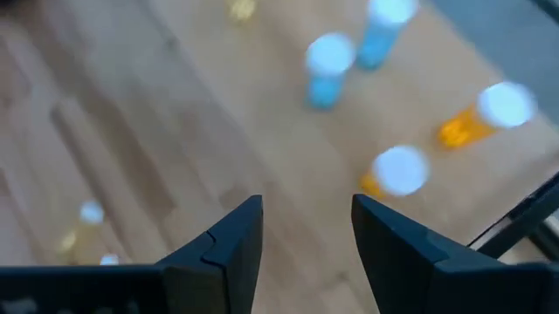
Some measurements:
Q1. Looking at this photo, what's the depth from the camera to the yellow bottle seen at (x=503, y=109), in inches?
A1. 6.1 inches.

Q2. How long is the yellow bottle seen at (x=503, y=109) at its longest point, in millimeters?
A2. 65 millimeters.

